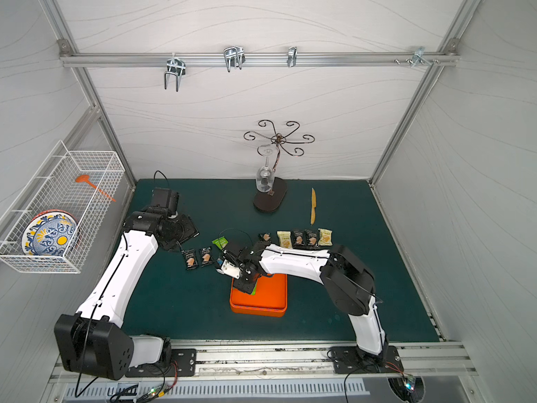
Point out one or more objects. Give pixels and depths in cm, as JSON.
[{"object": "black scrolled glass stand", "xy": [269, 202], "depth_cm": 115.5}, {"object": "yellow wooden knife", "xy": [313, 199], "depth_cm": 116.5}]
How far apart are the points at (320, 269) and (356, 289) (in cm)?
8.3
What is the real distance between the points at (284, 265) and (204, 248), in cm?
46.4
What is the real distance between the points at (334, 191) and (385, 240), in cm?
30.3
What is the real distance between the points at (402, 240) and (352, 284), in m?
0.704
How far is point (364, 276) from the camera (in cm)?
54.0
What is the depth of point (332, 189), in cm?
120.7
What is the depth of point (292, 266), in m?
0.580
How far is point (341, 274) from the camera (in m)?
0.570
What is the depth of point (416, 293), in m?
0.895
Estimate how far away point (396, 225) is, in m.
1.126
